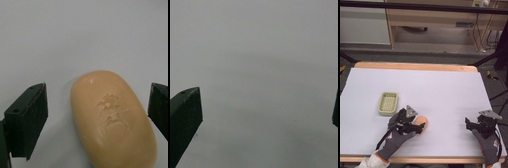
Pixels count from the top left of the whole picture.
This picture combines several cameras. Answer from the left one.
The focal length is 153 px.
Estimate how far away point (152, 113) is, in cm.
10.9
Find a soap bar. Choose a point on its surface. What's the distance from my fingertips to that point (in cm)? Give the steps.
Where the fingertips would meet: at (94, 94), depth ≈ 11.4 cm
Soap bar: at (113, 118), depth ≈ 11.4 cm
Forward = object depth - fingertip depth = 11.4 - 11.4 = 0.0 cm
Right of the fingertips ≈ 1.4 cm
Down from the fingertips ≈ 1.9 cm
Total distance = sqrt(forward^2 + right^2 + down^2) = sqrt(0.0^2 + 1.4^2 + 1.9^2) = 2.4 cm
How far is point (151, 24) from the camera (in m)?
0.206
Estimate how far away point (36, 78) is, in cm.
15.9
